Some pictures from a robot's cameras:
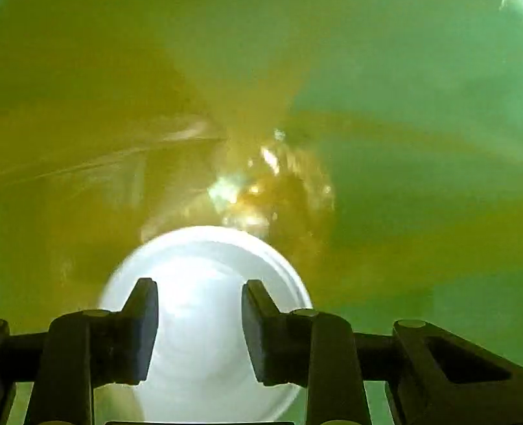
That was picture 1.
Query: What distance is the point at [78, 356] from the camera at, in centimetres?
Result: 8.0
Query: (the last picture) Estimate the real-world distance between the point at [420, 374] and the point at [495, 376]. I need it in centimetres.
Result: 1.5
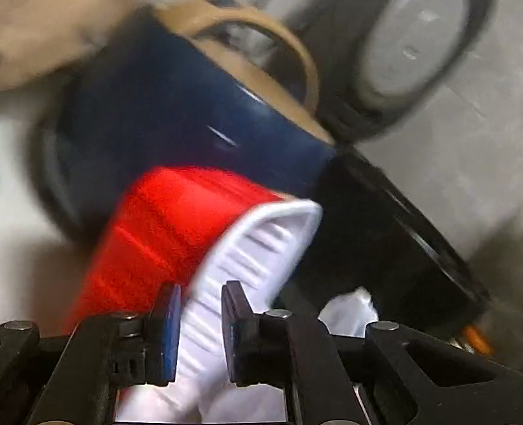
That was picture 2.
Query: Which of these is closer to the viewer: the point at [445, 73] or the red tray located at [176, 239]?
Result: red tray located at [176, 239]
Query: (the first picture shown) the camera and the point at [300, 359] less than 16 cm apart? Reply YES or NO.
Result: YES
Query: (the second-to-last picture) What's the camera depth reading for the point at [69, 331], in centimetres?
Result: 8.8
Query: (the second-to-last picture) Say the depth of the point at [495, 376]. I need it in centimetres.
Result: 7.8
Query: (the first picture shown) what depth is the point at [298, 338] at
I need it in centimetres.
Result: 10.5
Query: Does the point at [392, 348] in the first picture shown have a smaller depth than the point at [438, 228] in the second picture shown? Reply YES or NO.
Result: YES
